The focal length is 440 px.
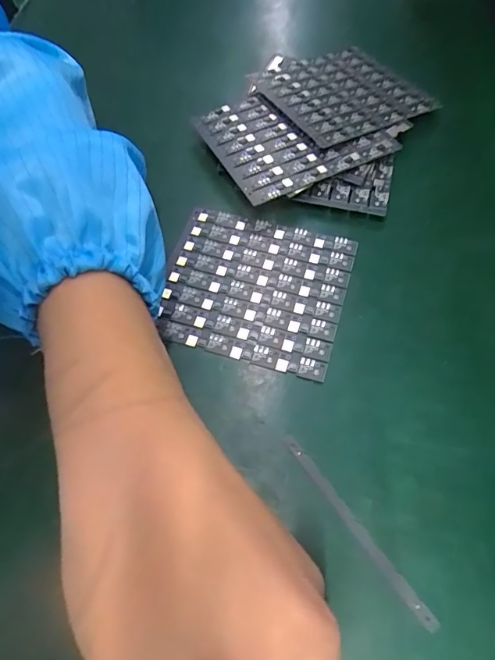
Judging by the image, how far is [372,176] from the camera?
0.934ft

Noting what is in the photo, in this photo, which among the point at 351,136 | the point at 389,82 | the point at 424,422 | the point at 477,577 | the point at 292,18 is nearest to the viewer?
the point at 477,577

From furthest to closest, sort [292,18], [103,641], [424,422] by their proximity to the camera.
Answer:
[292,18], [424,422], [103,641]

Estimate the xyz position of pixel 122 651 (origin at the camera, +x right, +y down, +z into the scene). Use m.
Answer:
(-0.034, 0.087, 0.120)

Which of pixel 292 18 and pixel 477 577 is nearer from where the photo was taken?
pixel 477 577

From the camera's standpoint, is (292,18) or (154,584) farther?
(292,18)

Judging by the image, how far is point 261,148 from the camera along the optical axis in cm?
29.1

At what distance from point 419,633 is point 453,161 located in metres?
0.273

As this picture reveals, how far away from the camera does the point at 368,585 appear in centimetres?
18.3

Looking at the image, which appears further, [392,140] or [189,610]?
[392,140]

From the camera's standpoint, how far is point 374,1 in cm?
46.5

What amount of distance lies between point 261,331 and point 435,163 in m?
0.170

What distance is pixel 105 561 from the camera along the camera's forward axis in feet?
0.408

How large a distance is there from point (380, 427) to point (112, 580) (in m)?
0.142

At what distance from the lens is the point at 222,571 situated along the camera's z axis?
0.415 ft

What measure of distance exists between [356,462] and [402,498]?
25 mm

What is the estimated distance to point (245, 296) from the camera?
0.253 metres

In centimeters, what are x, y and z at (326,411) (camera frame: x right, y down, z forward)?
(4.0, 4.1, 22.2)

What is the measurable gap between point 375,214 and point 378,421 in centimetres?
13.0

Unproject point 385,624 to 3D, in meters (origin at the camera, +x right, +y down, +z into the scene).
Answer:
(0.055, 0.118, 0.178)

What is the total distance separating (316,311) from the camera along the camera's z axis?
0.247 meters

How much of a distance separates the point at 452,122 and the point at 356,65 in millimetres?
86

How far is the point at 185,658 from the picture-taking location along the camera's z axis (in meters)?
0.121
